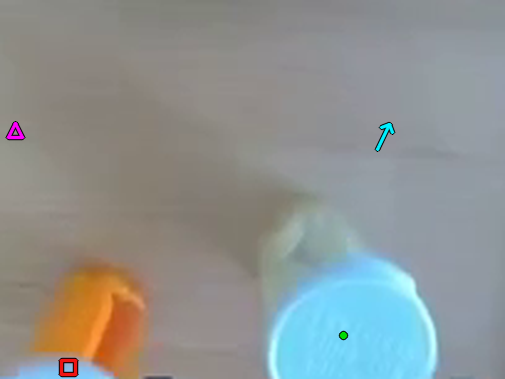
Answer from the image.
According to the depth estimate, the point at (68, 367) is 0.125 metres from the camera.
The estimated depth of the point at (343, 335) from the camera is 0.120 metres.
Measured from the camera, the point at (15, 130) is 0.172 metres away.
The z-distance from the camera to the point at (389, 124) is 0.176 metres.
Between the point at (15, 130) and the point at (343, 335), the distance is 0.089 metres.
